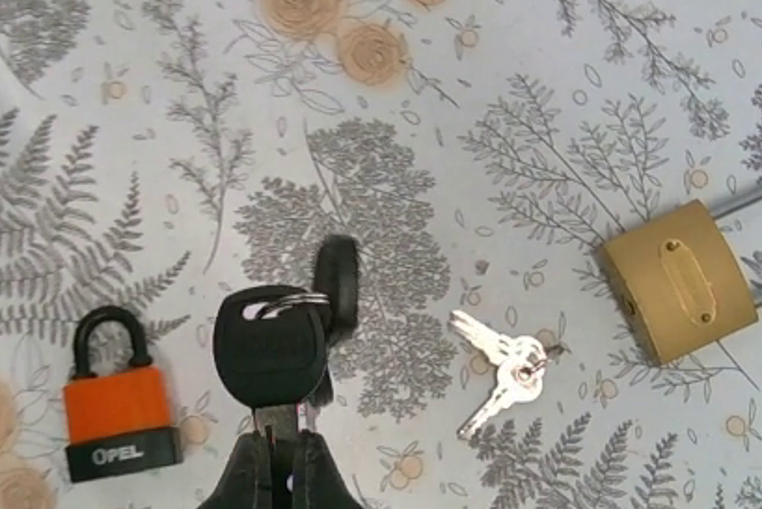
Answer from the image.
Of the two upright gridlines in a rule-of-thirds overlay, which one, left or right, is more distant from the orange padlock at 120,416?
right

A person faces the camera. To push the brass padlock at 675,276 toward the orange padlock at 120,416, which way should they slide it, their right or left?
right

